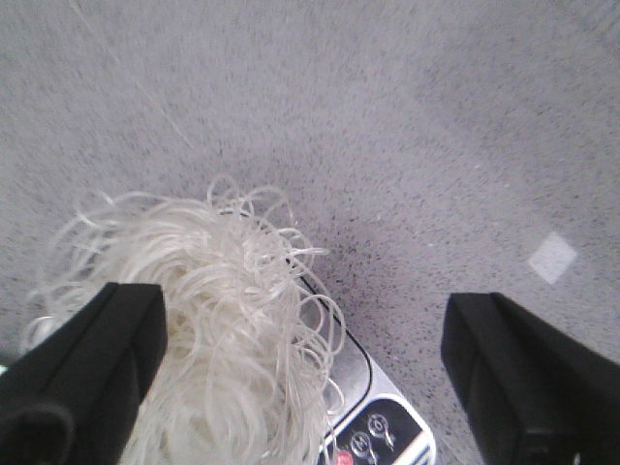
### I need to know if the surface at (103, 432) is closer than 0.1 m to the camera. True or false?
true

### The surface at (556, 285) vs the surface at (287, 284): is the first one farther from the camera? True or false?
true

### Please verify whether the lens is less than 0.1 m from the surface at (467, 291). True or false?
false

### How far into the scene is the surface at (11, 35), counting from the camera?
approximately 0.367 m

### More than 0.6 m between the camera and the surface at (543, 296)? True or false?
false

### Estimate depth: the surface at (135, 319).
approximately 0.091 m

